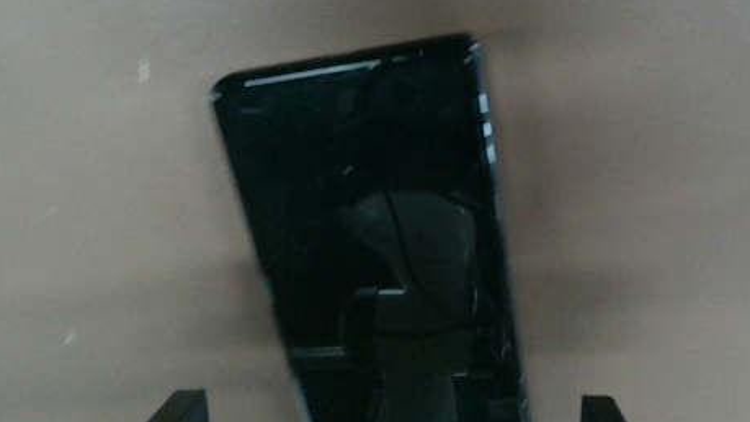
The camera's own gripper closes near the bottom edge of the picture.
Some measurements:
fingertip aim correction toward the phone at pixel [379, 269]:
left 0.7 cm, up 3.2 cm
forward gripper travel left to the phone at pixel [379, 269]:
2.0 cm
